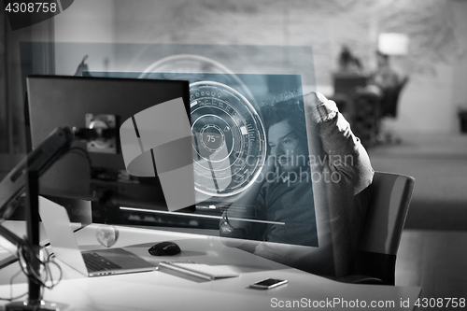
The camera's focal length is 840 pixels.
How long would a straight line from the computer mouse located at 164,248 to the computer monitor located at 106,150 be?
0.47 metres.

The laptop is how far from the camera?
2.60 metres.

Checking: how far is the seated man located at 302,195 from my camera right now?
2.80 metres.

